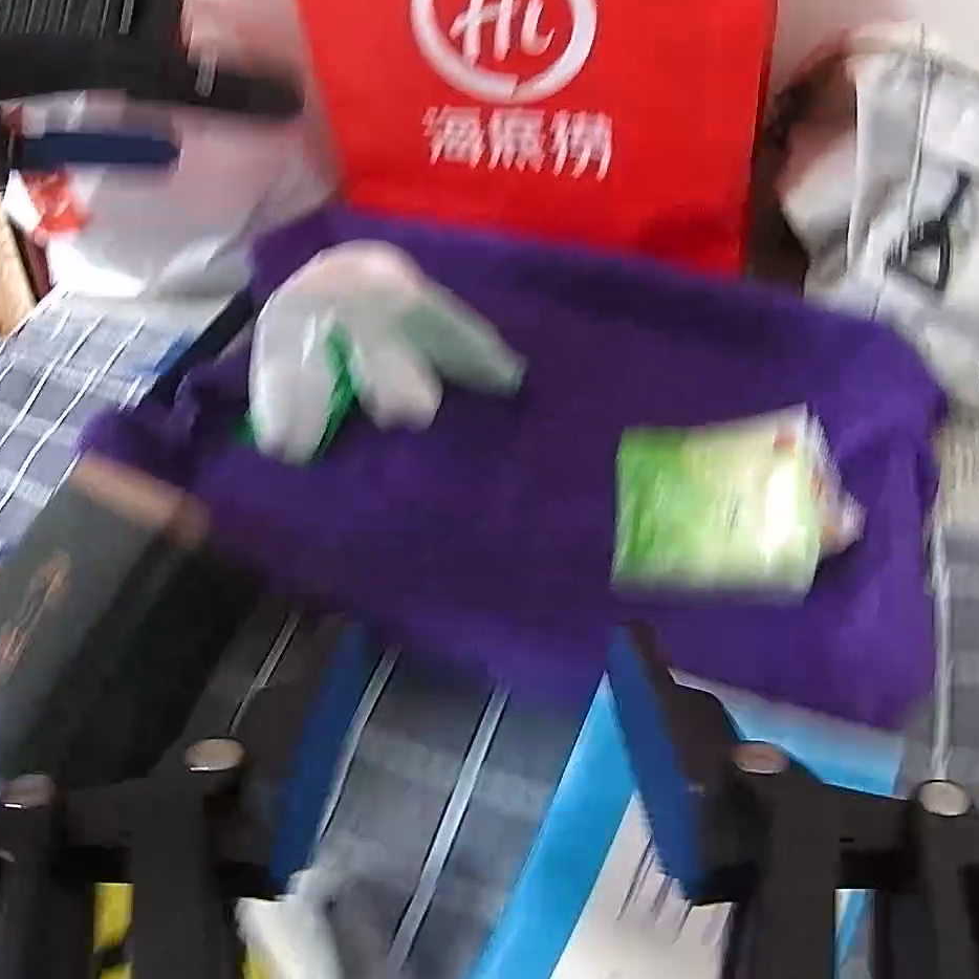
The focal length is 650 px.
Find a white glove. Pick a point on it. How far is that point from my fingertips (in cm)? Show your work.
Where the fingertips would meet: pixel (490, 646), depth ≈ 12.9 cm
White glove: pixel (354, 323), depth ≈ 26.2 cm
Forward = object depth − fingertip depth = 26.2 − 12.9 = 13.3 cm
Right of the fingertips ≈ -5.5 cm
Down from the fingertips ≈ -9.7 cm
Straight-line distance = √(forward² + right² + down²) = √(13.3² + (-5.5)² + (-9.7)²) = 17.4 cm
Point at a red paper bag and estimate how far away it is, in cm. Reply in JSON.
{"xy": [535, 15], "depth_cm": 22.5}
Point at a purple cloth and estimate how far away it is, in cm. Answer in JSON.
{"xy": [575, 405], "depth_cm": 28.8}
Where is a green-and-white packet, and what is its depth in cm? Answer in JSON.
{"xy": [710, 507], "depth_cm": 21.7}
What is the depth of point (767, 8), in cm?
19.1
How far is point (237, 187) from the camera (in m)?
0.328
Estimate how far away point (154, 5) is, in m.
0.087
